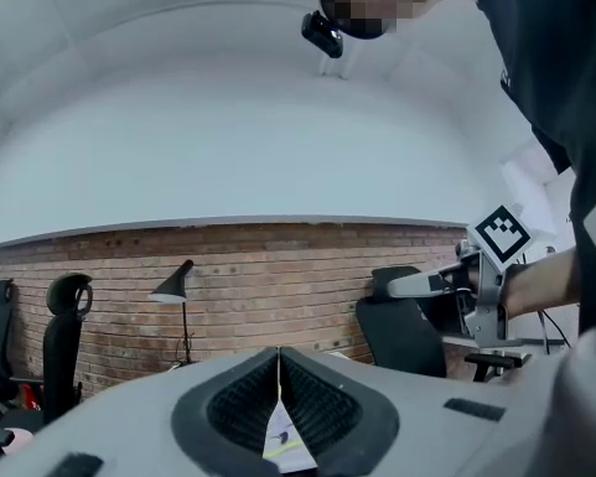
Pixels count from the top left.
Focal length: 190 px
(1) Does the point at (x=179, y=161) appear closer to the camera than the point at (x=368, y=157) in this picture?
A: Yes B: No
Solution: A
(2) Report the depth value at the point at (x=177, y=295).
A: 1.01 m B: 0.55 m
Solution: B
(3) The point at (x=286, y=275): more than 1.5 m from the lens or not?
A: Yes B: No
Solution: B
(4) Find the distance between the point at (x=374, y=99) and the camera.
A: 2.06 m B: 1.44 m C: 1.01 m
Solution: B
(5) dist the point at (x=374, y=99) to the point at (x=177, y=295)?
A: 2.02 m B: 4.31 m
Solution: A
